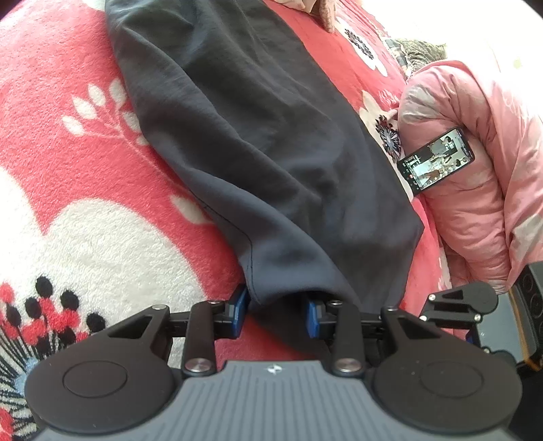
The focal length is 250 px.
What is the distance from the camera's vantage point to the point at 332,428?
0.132ft

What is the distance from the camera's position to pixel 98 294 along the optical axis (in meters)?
0.11

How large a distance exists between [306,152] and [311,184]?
0.100ft

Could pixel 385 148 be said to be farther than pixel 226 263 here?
Yes

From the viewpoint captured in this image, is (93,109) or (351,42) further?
(351,42)

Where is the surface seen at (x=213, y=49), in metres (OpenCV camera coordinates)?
(-0.045, -0.139, 0.150)

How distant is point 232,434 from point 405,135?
0.57 meters

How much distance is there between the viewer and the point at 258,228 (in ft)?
0.47

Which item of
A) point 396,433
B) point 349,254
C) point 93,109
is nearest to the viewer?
point 396,433

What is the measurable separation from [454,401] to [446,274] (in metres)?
0.64

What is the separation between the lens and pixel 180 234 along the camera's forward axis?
14.4 cm

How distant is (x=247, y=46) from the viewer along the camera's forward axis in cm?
18.8

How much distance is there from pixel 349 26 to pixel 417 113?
0.44 m

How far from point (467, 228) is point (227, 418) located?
2.007 feet

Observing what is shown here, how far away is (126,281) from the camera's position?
118 millimetres

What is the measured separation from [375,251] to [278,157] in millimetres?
143

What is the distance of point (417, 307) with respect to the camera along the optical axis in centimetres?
37.2

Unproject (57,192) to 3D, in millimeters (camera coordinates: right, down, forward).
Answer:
(-117, -22, 98)

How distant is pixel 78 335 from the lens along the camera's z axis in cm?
9.3

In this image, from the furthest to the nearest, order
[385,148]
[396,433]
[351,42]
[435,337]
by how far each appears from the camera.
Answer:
1. [351,42]
2. [385,148]
3. [435,337]
4. [396,433]

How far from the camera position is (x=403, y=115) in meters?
0.44

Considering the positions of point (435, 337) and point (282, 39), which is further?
point (282, 39)

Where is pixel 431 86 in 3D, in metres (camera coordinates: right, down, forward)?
(0.315, -0.292, 0.367)
